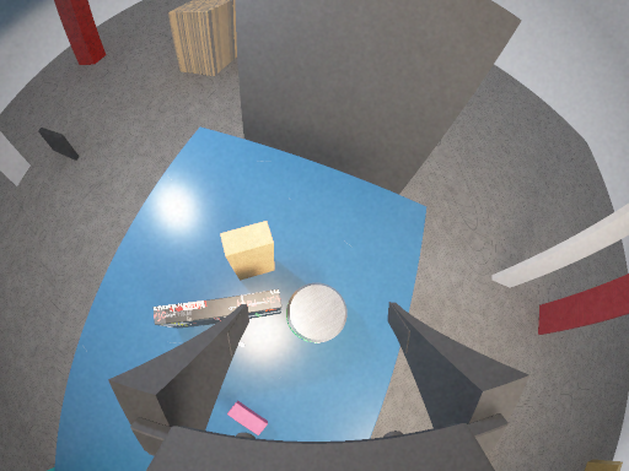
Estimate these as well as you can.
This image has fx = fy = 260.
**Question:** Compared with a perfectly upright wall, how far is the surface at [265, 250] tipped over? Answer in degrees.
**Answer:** 1

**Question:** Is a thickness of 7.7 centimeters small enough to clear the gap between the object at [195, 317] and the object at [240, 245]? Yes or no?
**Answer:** no

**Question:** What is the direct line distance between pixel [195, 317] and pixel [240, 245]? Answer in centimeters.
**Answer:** 10.4

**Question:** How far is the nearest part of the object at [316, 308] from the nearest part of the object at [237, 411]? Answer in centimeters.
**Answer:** 13.2

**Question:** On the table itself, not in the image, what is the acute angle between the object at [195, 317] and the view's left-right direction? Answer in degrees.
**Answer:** 13

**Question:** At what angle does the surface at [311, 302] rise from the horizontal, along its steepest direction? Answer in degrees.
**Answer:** 0

